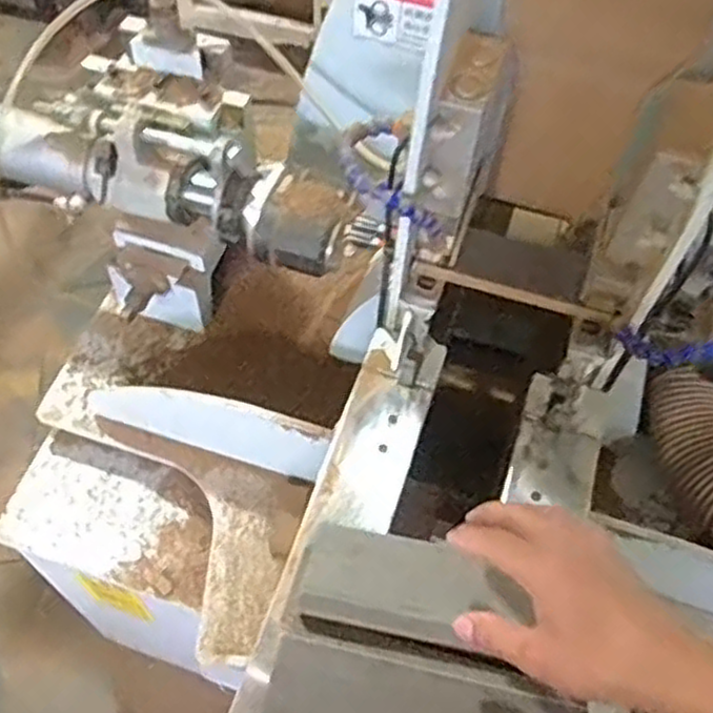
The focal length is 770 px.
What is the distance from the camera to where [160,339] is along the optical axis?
40.61 inches

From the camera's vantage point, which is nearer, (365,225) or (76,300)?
(365,225)

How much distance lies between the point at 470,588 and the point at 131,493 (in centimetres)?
56.7

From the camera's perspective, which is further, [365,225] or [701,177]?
[365,225]

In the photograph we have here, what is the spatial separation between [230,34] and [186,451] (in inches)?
55.92

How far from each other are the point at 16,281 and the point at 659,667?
5.526 feet

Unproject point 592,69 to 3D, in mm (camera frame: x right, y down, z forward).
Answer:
(206, -249, 704)

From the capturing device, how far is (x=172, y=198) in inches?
33.08

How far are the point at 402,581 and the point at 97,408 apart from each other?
56.7 cm

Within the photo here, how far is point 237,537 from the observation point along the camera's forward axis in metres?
0.89

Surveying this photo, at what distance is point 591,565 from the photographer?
1.430ft

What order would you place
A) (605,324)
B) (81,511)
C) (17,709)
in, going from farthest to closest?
(17,709) → (81,511) → (605,324)

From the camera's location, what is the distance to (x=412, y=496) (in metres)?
0.96

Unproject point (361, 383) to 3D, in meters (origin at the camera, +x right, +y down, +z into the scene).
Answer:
(0.005, 0.029, 0.815)

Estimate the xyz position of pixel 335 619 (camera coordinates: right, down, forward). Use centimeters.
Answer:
(-1.4, 18.0, 51.8)

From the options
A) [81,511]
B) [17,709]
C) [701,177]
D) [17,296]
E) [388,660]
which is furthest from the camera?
[17,296]

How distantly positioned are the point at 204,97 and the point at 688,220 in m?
0.51

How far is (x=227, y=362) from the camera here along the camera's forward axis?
3.271ft

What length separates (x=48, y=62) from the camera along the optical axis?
2.06 metres

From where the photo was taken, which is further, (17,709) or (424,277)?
(17,709)

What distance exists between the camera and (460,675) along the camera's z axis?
1.629 feet

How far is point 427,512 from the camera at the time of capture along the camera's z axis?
960 millimetres

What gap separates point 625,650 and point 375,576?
0.579 feet
